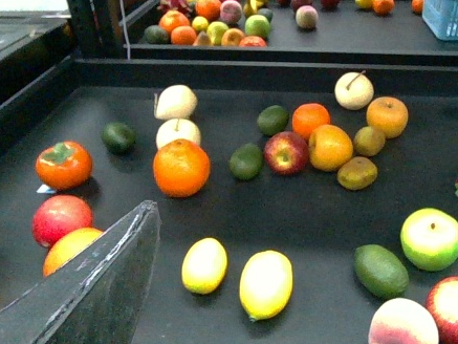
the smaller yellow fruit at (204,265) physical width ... 0.059 meters
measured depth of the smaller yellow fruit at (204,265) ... 0.550 meters
